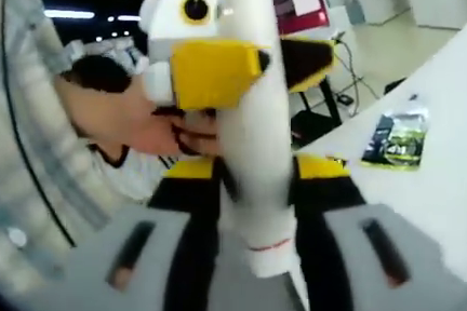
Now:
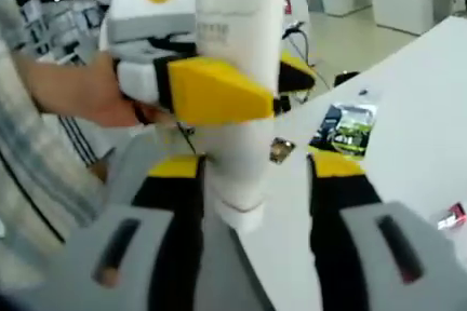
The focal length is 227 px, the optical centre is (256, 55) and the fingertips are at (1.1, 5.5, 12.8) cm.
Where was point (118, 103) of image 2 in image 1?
[154, 123]
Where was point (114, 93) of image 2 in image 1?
[148, 111]
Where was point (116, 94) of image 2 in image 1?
[149, 111]
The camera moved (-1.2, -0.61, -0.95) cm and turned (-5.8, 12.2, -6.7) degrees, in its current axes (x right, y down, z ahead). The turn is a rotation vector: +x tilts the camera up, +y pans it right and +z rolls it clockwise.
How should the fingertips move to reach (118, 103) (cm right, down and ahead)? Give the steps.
Match in image 1: (154, 123)
Lens distortion: too large to triangulate
Depth by eye ≈ 17.6 cm
Right of the camera ≈ -12.6 cm
Down from the camera ≈ 4.3 cm
Offset = (right, down, depth) − fingertips = (-12.6, 4.3, 17.6) − (1.1, 5.5, 12.8) = (-13.7, -1.2, 4.8) cm
Between the fingers? no
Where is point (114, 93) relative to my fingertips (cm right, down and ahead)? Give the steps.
Match in image 1: (148, 111)
Lens distortion: too large to triangulate
Depth by eye ≈ 16.8 cm
Right of the camera ≈ -12.4 cm
Down from the camera ≈ 3.3 cm
Offset = (right, down, depth) − fingertips = (-12.4, 3.3, 16.8) − (1.1, 5.5, 12.8) = (-13.5, -2.2, 4.0) cm
Between the fingers? no
